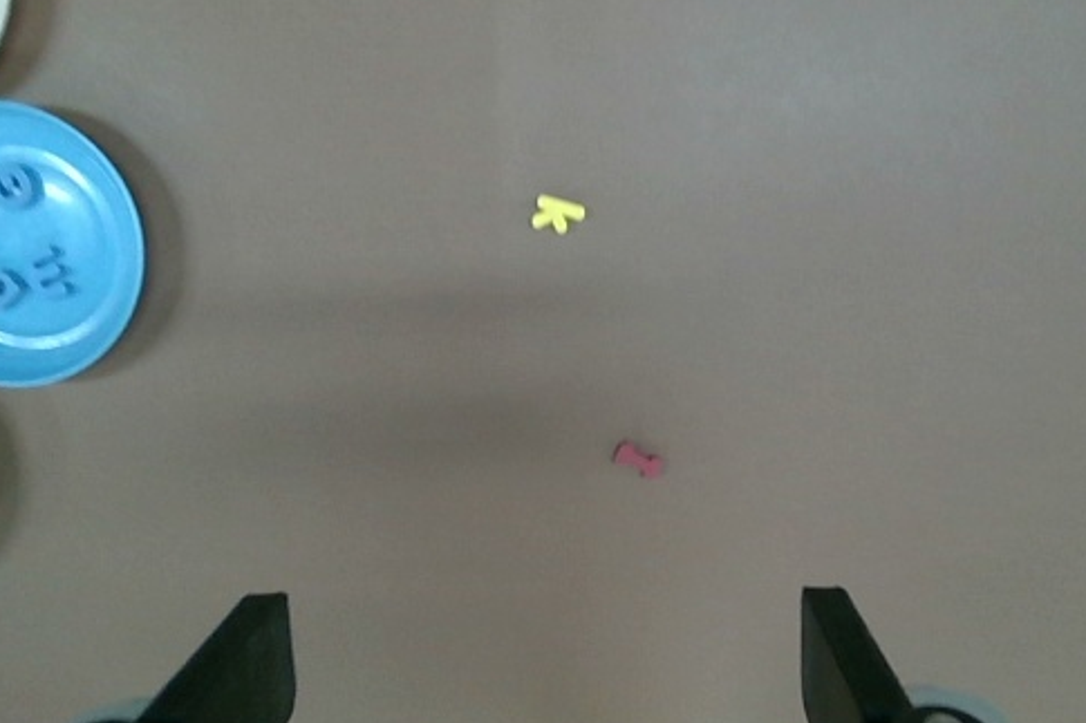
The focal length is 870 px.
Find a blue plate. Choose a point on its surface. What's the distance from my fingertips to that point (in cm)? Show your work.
Where the fingertips would meet: pixel (545, 605), depth ~ 16.4 cm
Blue plate: pixel (12, 242), depth ~ 61.5 cm
Ahead = object depth - fingertip depth = 61.5 - 16.4 = 45.1 cm
Right of the fingertips ~ -41.2 cm
Down from the fingertips ~ -9.4 cm
Straight-line distance = sqrt(ahead**2 + right**2 + down**2) = sqrt(45.1**2 + (-41.2)**2 + (-9.4)**2) = 61.8 cm
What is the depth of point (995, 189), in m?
0.588
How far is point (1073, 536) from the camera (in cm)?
62.3
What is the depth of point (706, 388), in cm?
61.7
